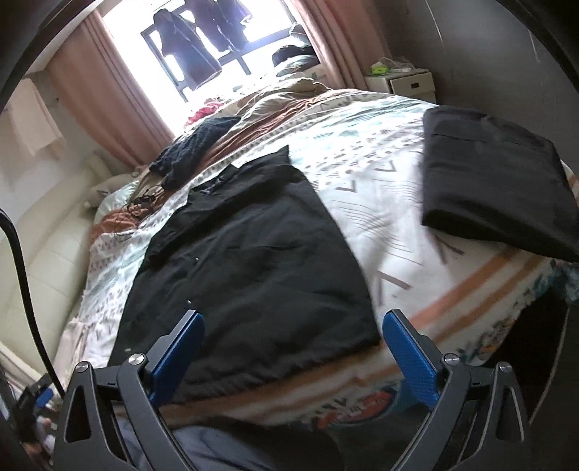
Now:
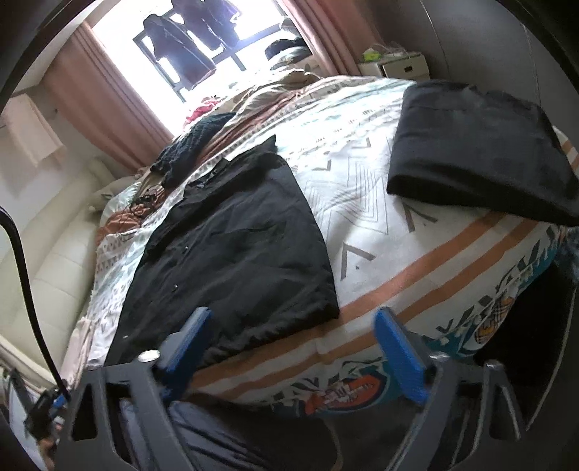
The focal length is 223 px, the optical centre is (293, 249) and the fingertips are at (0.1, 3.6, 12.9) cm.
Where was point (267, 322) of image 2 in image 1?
[307, 349]
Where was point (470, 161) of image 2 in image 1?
[496, 198]
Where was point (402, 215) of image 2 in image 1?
[435, 247]
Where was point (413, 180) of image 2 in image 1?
[448, 215]
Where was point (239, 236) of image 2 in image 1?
[261, 254]
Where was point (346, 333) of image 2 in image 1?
[384, 358]
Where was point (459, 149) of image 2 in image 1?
[484, 185]
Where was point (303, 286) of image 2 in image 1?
[345, 315]
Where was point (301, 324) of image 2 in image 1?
[346, 352]
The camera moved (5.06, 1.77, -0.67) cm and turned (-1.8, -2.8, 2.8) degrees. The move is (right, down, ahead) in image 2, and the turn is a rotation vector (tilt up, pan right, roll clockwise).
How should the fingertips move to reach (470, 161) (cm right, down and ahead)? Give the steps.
Same point in image 1: (496, 198)
Lens distortion: too large to triangulate
Estimated depth ≈ 15.9 cm
Right of the camera ≈ 18.0 cm
Down from the camera ≈ -8.9 cm
Offset = (right, down, depth) − fingertips = (18.0, -8.9, 15.9) − (0.1, 3.6, 12.9) = (17.9, -12.5, 3.0) cm
If I closed now, would that point be between the fingertips? no
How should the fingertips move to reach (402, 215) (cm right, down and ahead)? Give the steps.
Same point in image 1: (435, 247)
Lens distortion: too large to triangulate
Estimated depth ≈ 20.3 cm
Right of the camera ≈ 11.0 cm
Down from the camera ≈ -3.4 cm
Offset = (right, down, depth) − fingertips = (11.0, -3.4, 20.3) − (0.1, 3.6, 12.9) = (10.9, -7.0, 7.4) cm
If I closed now, would that point be between the fingertips? no
